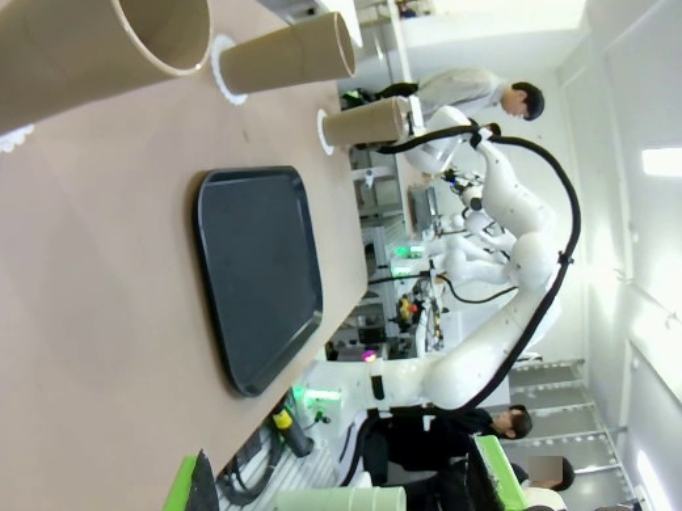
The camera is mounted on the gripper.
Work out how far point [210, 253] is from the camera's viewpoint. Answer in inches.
about 19.5 in
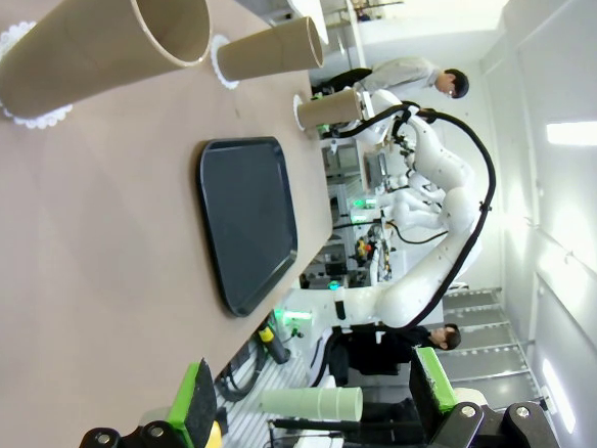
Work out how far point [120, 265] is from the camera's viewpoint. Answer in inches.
about 13.0 in
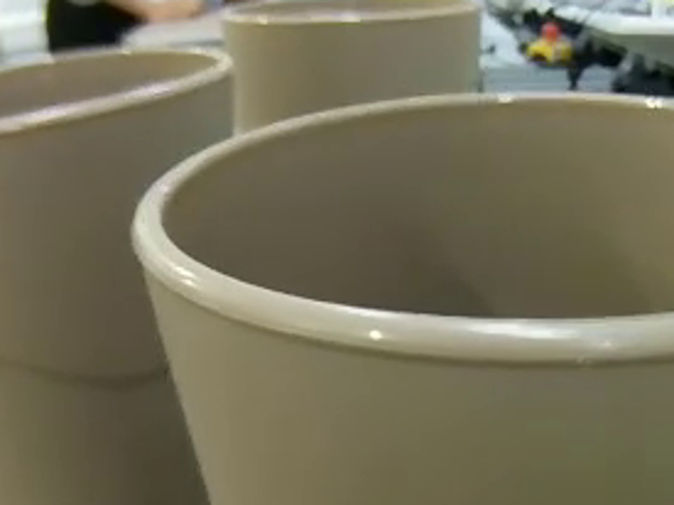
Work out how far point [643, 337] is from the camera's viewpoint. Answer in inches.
about 2.1 in
